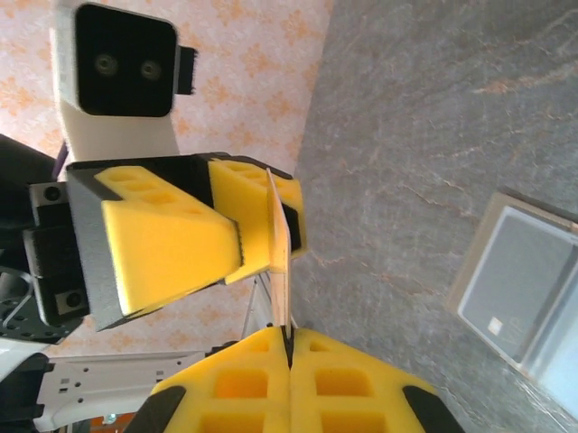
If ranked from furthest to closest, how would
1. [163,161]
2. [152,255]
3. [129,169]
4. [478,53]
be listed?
[478,53], [163,161], [129,169], [152,255]

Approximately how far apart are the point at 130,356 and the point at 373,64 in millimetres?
488

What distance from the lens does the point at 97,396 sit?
405 mm

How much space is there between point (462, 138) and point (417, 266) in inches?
4.90

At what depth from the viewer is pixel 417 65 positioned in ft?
1.197

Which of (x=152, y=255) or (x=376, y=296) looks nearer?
(x=152, y=255)

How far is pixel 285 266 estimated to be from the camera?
0.287 feet

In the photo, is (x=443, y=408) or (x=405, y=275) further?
(x=405, y=275)

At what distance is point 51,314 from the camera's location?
0.141 metres

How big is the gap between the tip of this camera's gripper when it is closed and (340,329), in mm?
388

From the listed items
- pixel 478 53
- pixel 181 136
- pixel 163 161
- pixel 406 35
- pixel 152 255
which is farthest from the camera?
pixel 181 136

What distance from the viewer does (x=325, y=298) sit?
1.652ft

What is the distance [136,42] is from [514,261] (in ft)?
0.849

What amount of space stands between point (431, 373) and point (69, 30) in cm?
34.6

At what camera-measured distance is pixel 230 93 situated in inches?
25.18

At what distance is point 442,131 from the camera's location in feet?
1.062

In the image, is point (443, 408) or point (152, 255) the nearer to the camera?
point (443, 408)

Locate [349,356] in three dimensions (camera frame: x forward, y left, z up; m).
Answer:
(0.073, -0.012, -0.030)

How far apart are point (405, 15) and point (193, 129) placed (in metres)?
0.403

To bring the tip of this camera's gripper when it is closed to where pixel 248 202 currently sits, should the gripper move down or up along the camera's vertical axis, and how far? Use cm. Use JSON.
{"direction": "up", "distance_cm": 4.0}

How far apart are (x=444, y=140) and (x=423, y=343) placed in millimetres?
188

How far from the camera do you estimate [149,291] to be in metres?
0.100

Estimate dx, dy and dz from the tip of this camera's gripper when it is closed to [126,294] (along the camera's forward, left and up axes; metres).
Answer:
(0.006, 0.047, 0.012)

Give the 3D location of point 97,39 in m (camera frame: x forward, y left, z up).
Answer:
(0.139, 0.078, 0.069)

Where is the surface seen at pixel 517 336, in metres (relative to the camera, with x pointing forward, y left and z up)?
(0.232, -0.150, -0.082)

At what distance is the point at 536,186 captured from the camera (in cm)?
23.9

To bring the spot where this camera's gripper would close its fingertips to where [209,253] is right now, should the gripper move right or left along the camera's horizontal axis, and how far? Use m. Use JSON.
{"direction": "left", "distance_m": 0.024}
